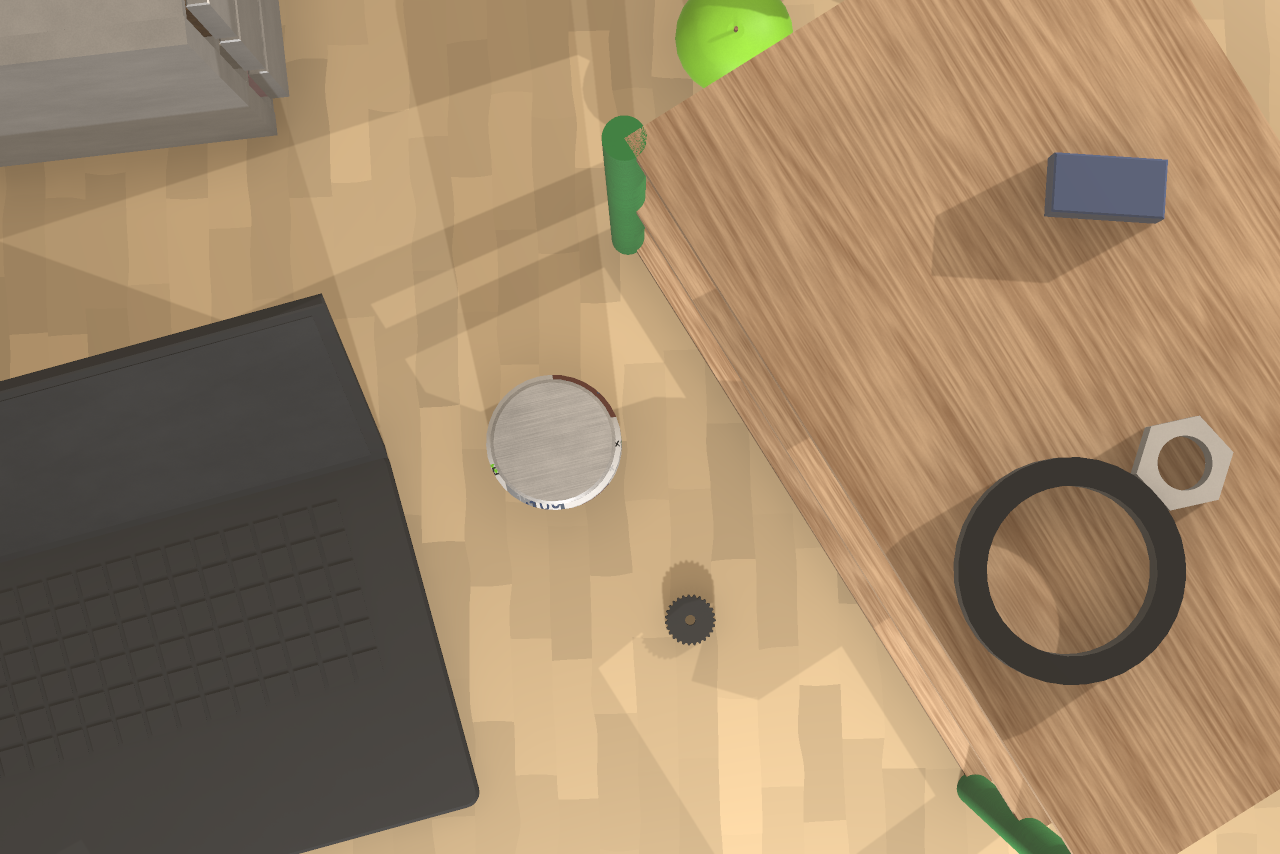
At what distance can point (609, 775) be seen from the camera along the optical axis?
2.250 metres

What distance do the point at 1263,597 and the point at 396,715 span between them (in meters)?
0.758

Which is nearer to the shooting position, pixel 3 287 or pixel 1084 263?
pixel 1084 263

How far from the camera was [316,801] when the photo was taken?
2.237 meters

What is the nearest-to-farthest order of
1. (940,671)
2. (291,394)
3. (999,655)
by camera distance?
(999,655), (940,671), (291,394)

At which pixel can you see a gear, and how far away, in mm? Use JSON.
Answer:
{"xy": [699, 624], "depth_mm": 2238}

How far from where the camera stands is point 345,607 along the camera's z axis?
7.345ft

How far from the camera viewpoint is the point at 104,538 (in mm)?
2240

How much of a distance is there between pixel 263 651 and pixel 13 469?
0.675ft

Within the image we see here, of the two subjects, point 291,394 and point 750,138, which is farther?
point 291,394

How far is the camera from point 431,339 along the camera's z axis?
2.255 metres

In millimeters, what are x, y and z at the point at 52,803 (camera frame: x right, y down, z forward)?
(-365, 234, 2237)

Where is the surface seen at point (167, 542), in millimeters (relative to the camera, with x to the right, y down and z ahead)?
(-294, 72, 2240)

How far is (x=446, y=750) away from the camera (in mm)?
2238

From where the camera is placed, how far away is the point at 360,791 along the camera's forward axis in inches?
88.09

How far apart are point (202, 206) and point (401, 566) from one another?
0.848 ft

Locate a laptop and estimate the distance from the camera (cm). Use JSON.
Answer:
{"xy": [213, 604], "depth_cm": 223.9}

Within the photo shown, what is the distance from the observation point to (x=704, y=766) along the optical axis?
2.250 metres

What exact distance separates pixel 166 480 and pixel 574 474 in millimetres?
263
